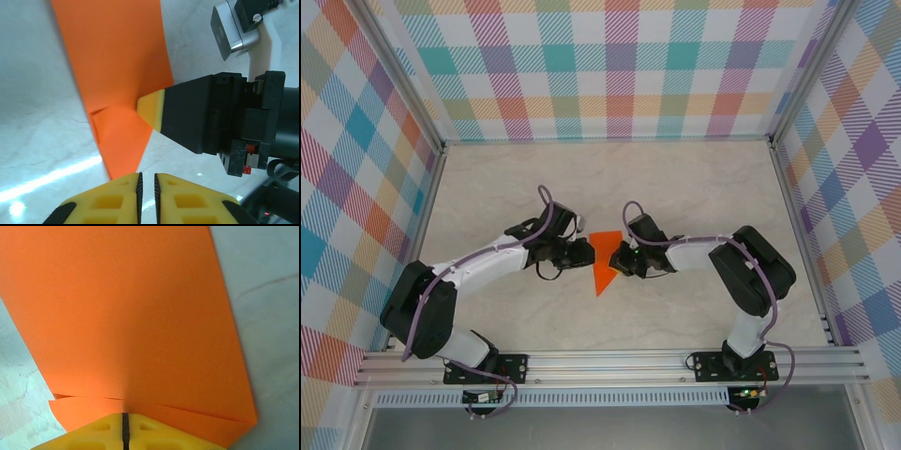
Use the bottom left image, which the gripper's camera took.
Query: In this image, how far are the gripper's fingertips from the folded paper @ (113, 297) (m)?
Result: About 0.050 m from the folded paper @ (113, 297).
